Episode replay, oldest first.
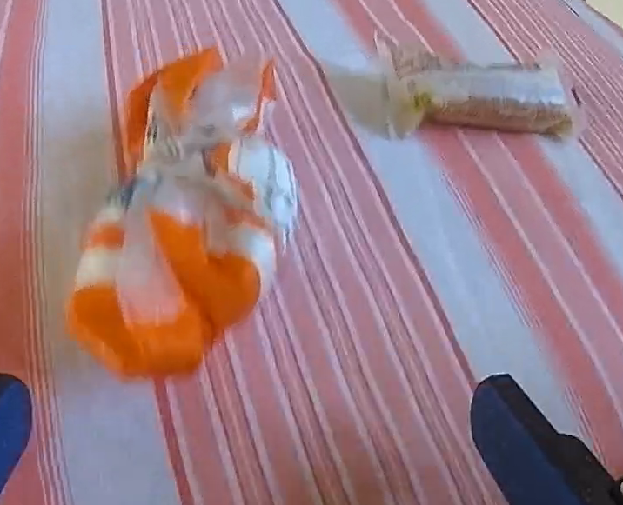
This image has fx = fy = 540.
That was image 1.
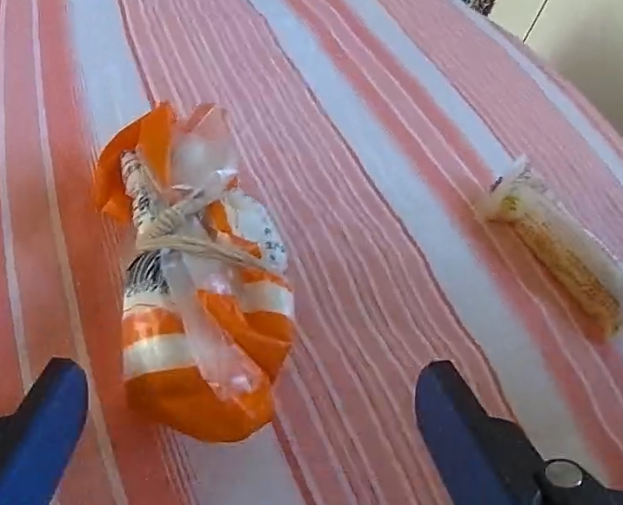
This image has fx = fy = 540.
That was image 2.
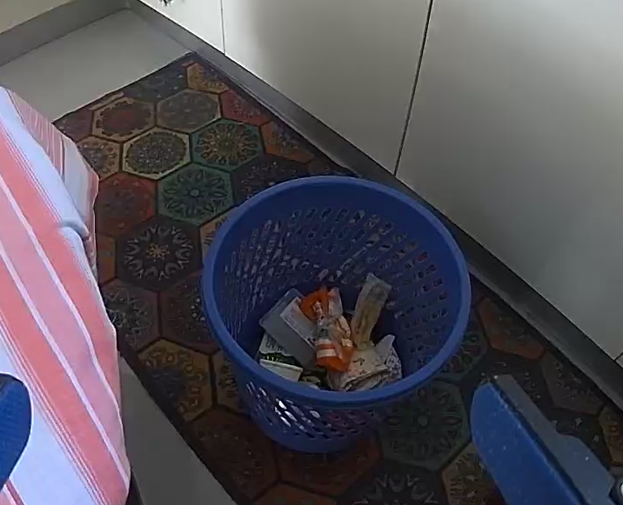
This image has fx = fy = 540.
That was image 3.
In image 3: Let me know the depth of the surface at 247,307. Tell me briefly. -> I'd estimate 63.9 centimeters.
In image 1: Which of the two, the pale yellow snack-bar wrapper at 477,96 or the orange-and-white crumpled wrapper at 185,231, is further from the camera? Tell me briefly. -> My answer is the pale yellow snack-bar wrapper.
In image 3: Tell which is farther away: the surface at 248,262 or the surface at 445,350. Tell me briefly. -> The more distant is the surface at 248,262.
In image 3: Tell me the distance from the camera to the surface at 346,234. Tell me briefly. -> It's roughly 61.3 centimeters from the lens.
